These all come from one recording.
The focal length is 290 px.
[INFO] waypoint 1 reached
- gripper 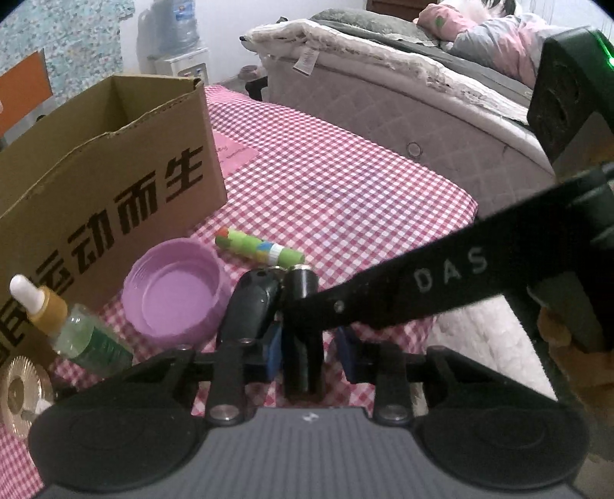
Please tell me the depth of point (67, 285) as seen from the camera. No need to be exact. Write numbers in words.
one hundred twenty-eight millimetres

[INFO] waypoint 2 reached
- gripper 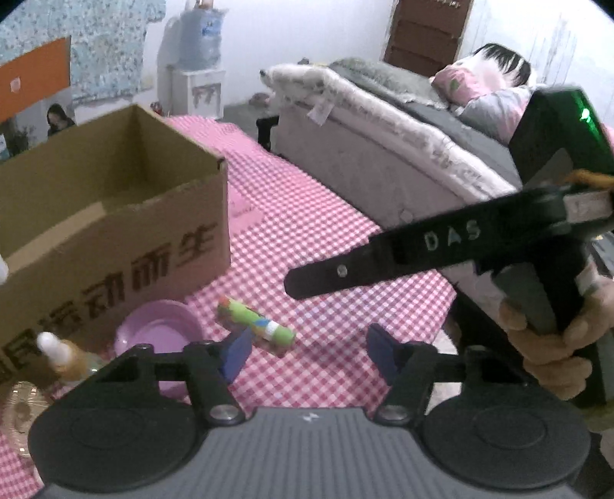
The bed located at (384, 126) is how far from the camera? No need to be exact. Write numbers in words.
four hundred seventy-seven millimetres

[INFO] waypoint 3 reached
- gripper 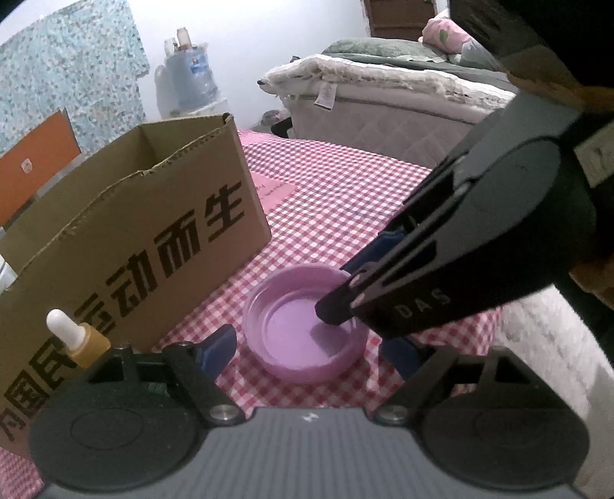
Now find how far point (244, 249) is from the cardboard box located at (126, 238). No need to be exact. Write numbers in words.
ninety-three millimetres

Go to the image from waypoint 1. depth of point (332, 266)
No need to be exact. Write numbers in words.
one hundred eighty-five millimetres

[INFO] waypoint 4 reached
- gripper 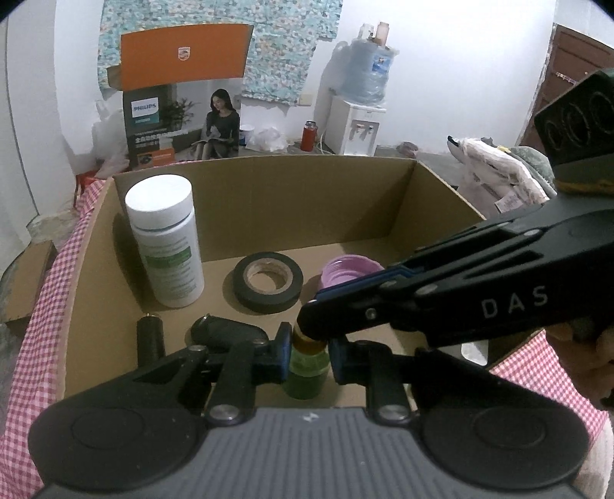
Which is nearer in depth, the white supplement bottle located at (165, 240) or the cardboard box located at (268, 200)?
the white supplement bottle

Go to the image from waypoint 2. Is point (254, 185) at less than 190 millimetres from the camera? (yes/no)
no

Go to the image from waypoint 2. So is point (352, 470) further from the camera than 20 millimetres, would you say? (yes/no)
yes

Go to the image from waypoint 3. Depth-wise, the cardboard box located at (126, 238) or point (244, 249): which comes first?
the cardboard box located at (126, 238)

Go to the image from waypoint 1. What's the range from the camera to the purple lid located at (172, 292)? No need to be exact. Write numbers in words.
one hundred sixty-three millimetres

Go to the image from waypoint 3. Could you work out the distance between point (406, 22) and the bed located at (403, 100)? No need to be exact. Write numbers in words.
two thousand three hundred eighty-four millimetres

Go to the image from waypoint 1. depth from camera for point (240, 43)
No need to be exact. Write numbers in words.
one thousand four hundred sixty-three millimetres

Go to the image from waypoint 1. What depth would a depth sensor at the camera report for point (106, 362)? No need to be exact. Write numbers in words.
one hundred twenty-one millimetres

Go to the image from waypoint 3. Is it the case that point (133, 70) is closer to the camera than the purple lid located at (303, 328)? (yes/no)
no

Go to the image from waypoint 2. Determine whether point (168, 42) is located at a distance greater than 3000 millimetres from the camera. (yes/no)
no

